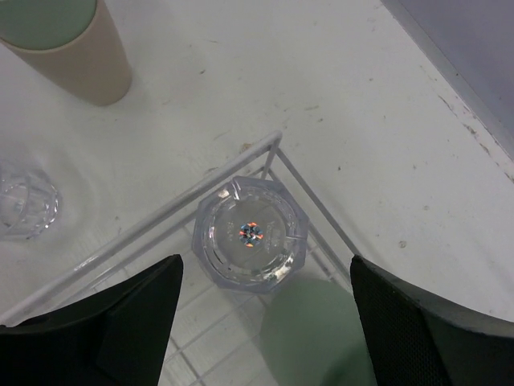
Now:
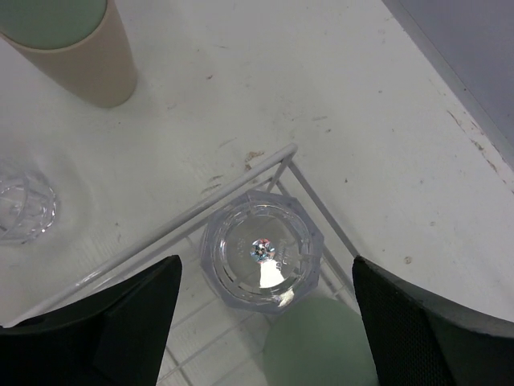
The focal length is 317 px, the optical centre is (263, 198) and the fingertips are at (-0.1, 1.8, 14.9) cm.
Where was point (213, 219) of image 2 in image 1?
[203, 205]
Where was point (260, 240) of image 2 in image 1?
[248, 224]
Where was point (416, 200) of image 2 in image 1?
[409, 185]
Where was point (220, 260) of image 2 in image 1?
[210, 245]
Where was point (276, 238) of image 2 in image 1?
[264, 221]
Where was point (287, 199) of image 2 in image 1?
[274, 184]
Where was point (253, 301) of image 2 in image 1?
[243, 282]
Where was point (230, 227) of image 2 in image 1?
[219, 212]
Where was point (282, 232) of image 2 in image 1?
[269, 215]
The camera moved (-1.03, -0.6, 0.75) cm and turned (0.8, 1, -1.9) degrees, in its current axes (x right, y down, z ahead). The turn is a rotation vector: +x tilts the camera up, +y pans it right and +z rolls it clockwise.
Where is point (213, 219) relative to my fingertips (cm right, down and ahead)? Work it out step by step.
In image 1: (203, 205)
Lens distortion: small
With the camera's turn undone = (203, 205) rotated by (-0.8, -1, 1.9) degrees = (197, 207)
Disparity in x = 197 − 213 = -16 px
Pixels from centre = 197 − 263 = -66 px
Depth = (focal length × move right − pixels from centre × move ahead) / disparity = (317 × (-1.03) − (-66) × 0.75) / (-16) = (-326.51 − (-49.5)) / (-16) = -277.01 / (-16) = 17.3 cm
Right of the camera = (x − centre x) × depth / focal length = (213 − 263) × 17.3 / 317 = -2.7 cm
Down from the camera = (y − centre y) × depth / focal length = (219 − 198) × 17.3 / 317 = 1.1 cm
From the fingertips = (right, down, depth) − fingertips = (-2.7, 1.1, 17.3) − (-0.1, 1.8, 14.9) = (-2.6, -0.7, 2.4) cm
If I closed now, would that point be between the fingertips? no
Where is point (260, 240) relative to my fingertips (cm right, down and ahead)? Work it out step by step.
In image 1: (248, 224)
Lens distortion: small
With the camera's turn undone = (248, 224) rotated by (-0.8, -1, 1.9) degrees = (241, 228)
Disparity in x = 241 − 260 = -19 px
Pixels from centre = 241 − 263 = -22 px
Depth = (focal length × move right − pixels from centre × move ahead) / disparity = (317 × (-1.03) − (-22) × 0.75) / (-19) = (-326.51 − (-16.5)) / (-19) = -310.01 / (-19) = 16.3 cm
Right of the camera = (x − centre x) × depth / focal length = (260 − 263) × 16.3 / 317 = -0.2 cm
Down from the camera = (y − centre y) × depth / focal length = (240 − 198) × 16.3 / 317 = 2.2 cm
From the fingertips = (right, down, depth) − fingertips = (-0.2, 2.2, 16.3) − (-0.1, 1.8, 14.9) = (-0.1, 0.4, 1.4) cm
If I closed now, would that point be between the fingertips? maybe
